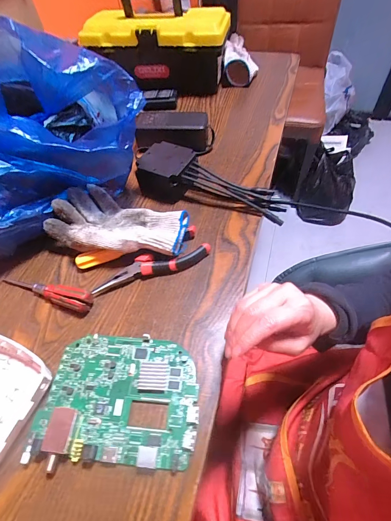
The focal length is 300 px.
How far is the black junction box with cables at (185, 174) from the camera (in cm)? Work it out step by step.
Edges: (135, 164), (292, 202)
Actual span ≈ 25.1 cm
Span in the image = √((292 − 135)² + (202 − 164)²) = 162 px
Distance = focal length × actual span / span in the image = 300 × 25.1 / 162 = 46.5 cm
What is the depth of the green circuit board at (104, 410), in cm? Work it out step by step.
Edges: (32, 421), (198, 421)
Actual span ≈ 16.9 cm
Span in the image = 198 − 32 = 166 px
Distance = focal length × actual span / span in the image = 300 × 16.9 / 166 = 30.5 cm
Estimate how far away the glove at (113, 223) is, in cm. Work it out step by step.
Edges: (51, 207), (182, 244)
Actual span ≈ 19.3 cm
Span in the image = √((182 − 51)² + (244 − 207)²) = 136 px
Distance = focal length × actual span / span in the image = 300 × 19.3 / 136 = 42.6 cm
